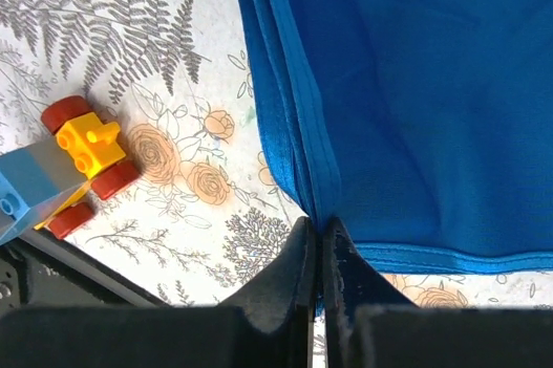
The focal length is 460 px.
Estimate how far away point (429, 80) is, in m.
0.19
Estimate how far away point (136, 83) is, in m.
0.26
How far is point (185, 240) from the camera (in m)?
0.29
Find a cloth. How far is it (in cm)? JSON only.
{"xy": [187, 236], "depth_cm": 29.0}
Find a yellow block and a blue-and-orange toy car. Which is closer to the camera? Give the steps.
Yellow block: at (85, 136), depth ≈ 25.5 cm
Blue-and-orange toy car: at (23, 194), depth ≈ 23.2 cm
Depths: 23.2 < 25.5
Closer: blue-and-orange toy car
